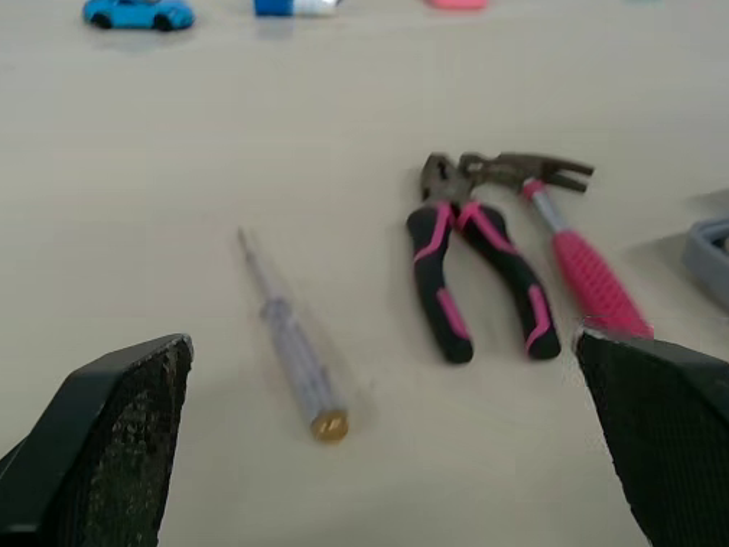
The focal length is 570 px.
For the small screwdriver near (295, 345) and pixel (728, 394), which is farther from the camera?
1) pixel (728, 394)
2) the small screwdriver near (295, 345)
2)
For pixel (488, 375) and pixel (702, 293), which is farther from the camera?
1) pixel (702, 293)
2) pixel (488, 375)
1)
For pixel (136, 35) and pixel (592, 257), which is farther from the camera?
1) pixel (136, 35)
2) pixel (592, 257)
1)
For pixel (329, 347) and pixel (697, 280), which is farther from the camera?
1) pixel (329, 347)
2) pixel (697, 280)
2)
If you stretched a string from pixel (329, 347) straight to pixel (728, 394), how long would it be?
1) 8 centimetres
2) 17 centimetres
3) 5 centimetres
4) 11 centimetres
2)
